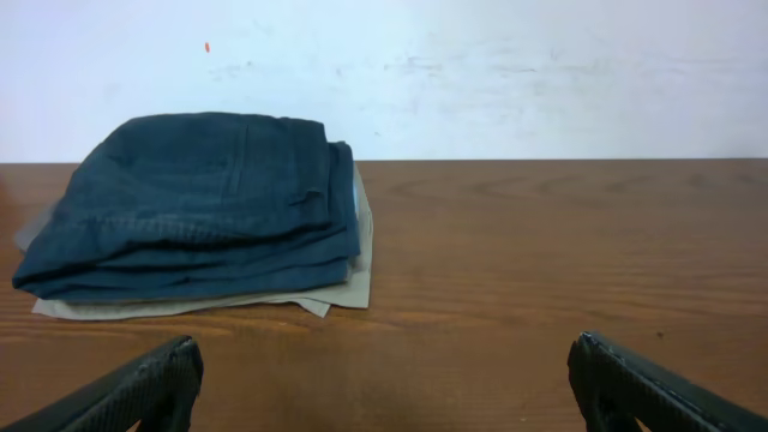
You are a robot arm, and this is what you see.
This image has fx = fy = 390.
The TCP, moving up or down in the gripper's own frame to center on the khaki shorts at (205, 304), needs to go 13.7cm down.
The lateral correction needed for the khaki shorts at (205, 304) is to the left.
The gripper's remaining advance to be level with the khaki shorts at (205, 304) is 18.9cm.
